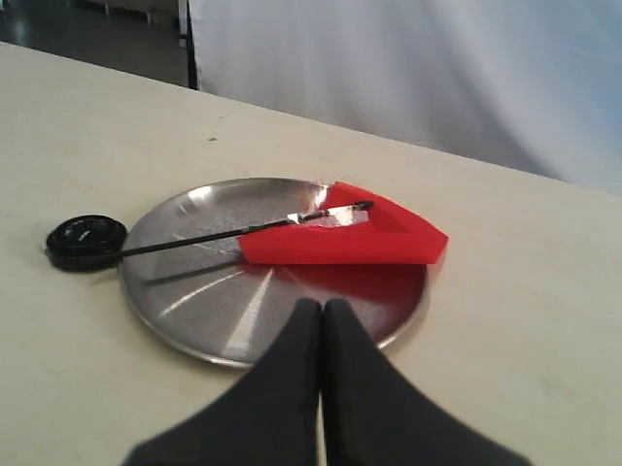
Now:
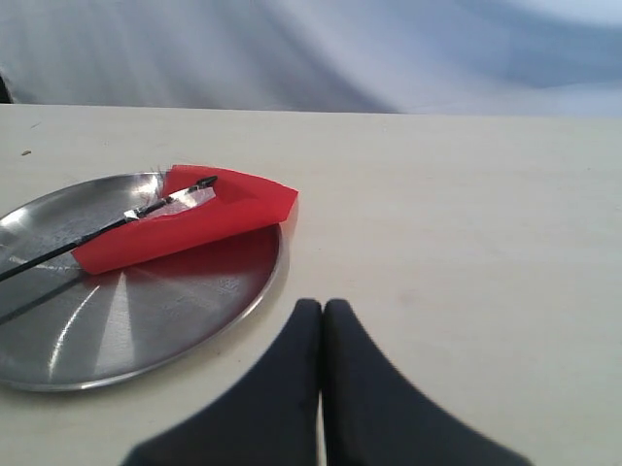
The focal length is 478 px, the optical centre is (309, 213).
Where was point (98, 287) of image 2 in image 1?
[250, 276]
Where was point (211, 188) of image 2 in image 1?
[366, 212]
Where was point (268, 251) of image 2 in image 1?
[410, 290]
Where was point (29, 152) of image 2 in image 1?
[214, 140]
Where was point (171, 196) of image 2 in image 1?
[329, 210]
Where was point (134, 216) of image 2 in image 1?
[296, 220]
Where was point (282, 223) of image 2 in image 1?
[430, 266]
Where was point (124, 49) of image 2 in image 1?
[305, 63]
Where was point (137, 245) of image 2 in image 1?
[292, 247]
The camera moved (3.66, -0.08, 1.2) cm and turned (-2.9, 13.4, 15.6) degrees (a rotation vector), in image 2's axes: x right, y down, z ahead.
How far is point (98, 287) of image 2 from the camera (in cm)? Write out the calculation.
Same point in image 1: (250, 276)
Lens distortion: small
Without the rotation = (250, 276) rotated by (2.9, -13.4, -15.6) degrees = (150, 284)
Parallax in x = 150 - 98 = 52 px
Pixels from centre = 150 - 309 = -159 px
Depth = (focal length × move right - pixels from centre × move ahead) / parallax = (478 × 3.66 - (-159) × 1.2) / 52 = (1749.48 - (-190.8)) / 52 = 1940.28 / 52 = 37.3 cm
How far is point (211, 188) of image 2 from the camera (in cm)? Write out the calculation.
Same point in image 1: (366, 212)
Lens distortion: small
Without the rotation = (366, 212) rotated by (2.9, -13.4, -15.6) degrees = (249, 188)
Parallax in x = 249 - 211 = 38 px
Pixels from centre = 249 - 309 = -60 px
Depth = (focal length × move right - pixels from centre × move ahead) / parallax = (478 × 3.66 - (-60) × 1.2) / 38 = (1749.48 - (-72)) / 38 = 1821.48 / 38 = 47.9 cm
